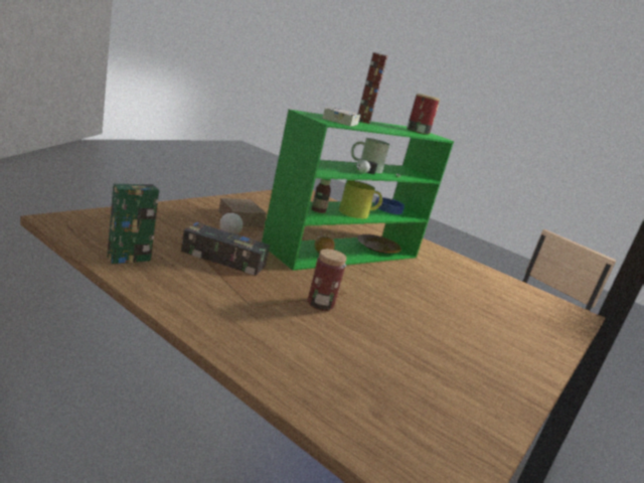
Could you check if the jar at pixel (326,280) is closer to the camera than 2 metres? yes
Depth ordering question: pixel (258,195) in front of the box at pixel (244,210) relative to the camera? no
From where the camera stands, is pixel (298,237) or pixel (423,229) closer? pixel (298,237)
How far does pixel (212,208) lie from the point of view of this shot in meters? Round it. Just the number. 1.7
Which of these two is further from the camera: pixel (325,171), pixel (97,308)? pixel (97,308)
